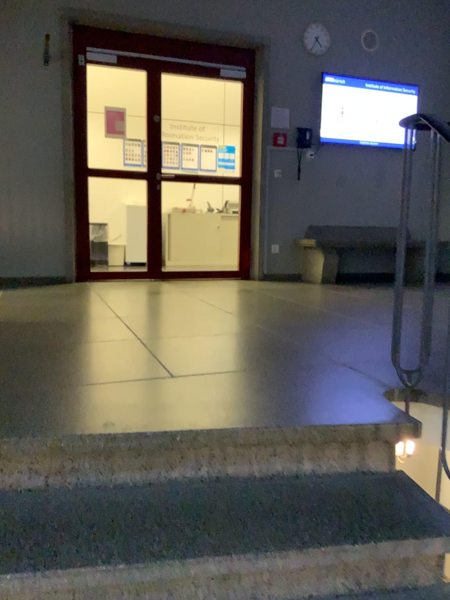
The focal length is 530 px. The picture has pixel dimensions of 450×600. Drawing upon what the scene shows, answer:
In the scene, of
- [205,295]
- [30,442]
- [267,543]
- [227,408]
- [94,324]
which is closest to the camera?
[267,543]

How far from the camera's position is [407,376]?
1.68 metres

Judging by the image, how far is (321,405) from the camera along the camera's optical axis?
1676 mm

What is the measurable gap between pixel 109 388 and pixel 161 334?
0.94 m

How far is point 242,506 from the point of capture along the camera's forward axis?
1.41 metres

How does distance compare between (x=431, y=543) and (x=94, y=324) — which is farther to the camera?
(x=94, y=324)

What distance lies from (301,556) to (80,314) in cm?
243

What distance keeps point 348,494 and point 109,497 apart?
25.7 inches

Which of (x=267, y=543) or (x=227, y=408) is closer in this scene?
(x=267, y=543)

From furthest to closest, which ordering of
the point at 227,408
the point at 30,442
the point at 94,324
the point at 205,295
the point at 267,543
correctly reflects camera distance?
the point at 205,295 > the point at 94,324 > the point at 227,408 > the point at 30,442 > the point at 267,543

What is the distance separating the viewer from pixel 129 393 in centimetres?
176

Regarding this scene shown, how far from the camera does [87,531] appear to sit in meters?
1.27

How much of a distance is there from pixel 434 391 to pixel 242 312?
6.30ft

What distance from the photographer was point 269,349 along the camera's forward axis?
245cm

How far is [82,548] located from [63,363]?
3.40 feet

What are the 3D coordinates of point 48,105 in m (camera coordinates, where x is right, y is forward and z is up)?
(-1.59, 4.71, 1.74)

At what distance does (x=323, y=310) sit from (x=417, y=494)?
2210mm

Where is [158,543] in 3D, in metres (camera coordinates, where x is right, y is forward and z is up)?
(-0.15, 1.23, -0.56)

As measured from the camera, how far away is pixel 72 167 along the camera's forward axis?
492cm

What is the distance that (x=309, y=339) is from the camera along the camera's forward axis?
268 cm

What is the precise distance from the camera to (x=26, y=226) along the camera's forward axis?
4.80 m

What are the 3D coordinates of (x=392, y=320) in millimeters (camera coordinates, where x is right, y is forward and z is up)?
(617, 1938, -73)
